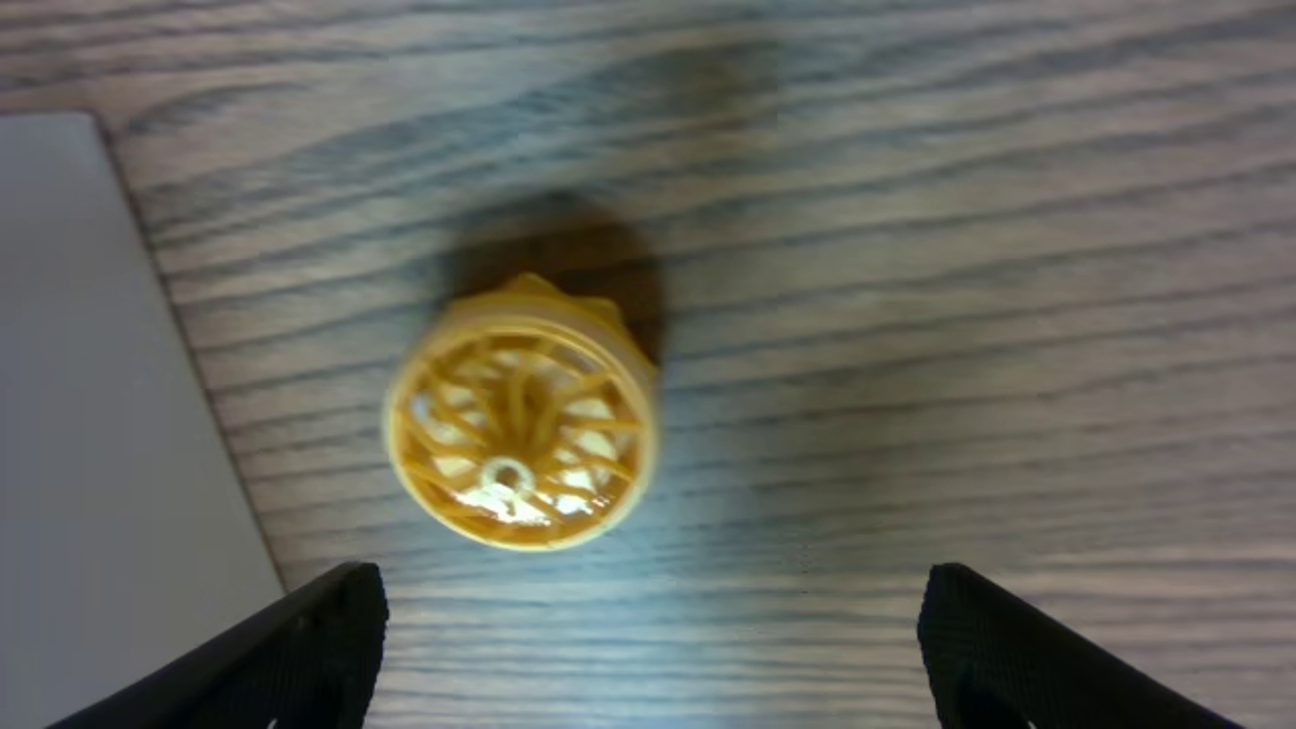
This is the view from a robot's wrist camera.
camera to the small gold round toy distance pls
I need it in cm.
About 11.4 centimetres.
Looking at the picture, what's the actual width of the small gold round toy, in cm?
About 4.9 centimetres across.
